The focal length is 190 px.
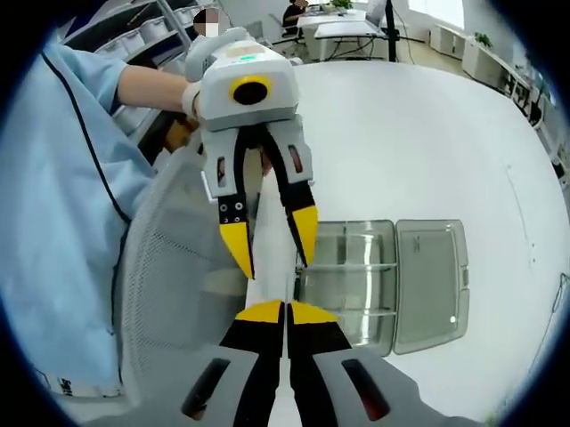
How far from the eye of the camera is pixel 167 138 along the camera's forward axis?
1.315 metres

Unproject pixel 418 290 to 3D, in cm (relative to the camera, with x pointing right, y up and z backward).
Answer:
(15.8, -8.7, -17.2)

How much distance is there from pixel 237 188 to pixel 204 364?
120mm

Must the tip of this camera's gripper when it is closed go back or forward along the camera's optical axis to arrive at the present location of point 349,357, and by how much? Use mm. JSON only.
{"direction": "back", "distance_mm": 74}

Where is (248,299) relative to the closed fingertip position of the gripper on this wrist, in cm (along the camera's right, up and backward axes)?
(-5.8, -5.6, -12.6)

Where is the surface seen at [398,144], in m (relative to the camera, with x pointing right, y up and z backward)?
(0.208, 0.136, -0.284)

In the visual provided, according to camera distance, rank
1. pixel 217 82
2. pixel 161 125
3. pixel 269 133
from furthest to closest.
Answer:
pixel 161 125 → pixel 269 133 → pixel 217 82

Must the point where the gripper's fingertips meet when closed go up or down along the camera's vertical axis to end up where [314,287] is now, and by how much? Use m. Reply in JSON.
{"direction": "down", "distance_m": 0.030}

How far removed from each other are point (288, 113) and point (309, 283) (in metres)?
0.202

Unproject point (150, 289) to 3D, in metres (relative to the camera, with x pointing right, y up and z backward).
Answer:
(-0.177, -0.094, -0.186)

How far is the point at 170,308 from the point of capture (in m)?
0.209

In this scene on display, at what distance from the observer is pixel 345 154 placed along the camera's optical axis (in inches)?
12.00

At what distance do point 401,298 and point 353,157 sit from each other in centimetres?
23.4

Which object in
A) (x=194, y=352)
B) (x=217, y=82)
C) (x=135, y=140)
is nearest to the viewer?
(x=217, y=82)

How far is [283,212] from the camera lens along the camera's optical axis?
0.959ft

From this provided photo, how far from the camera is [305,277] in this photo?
242mm

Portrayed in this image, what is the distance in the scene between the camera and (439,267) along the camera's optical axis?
6.84 inches

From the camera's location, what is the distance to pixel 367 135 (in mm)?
309

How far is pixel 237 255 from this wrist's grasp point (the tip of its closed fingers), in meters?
0.054

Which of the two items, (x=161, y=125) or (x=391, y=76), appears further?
(x=161, y=125)

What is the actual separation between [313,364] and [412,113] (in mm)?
472

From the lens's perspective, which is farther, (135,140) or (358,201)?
(135,140)

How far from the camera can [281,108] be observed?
125mm

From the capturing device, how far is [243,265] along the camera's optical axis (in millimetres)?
139

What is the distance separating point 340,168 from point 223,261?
0.246 meters

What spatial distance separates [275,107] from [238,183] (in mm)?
66

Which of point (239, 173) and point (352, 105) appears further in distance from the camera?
point (352, 105)
